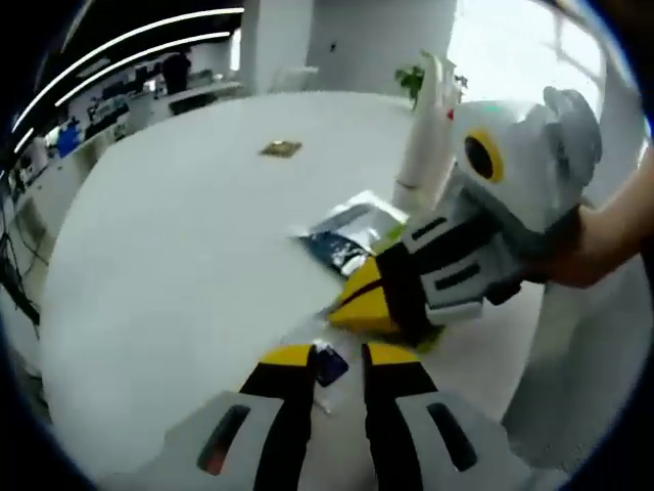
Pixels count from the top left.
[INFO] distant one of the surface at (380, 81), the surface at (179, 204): The surface at (380, 81)
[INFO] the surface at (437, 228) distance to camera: 13.1 cm
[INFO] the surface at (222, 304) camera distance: 15.0 cm
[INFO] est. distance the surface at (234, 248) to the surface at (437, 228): 17.2 cm
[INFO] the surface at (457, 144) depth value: 9.3 cm
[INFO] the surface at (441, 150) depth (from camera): 21.1 cm
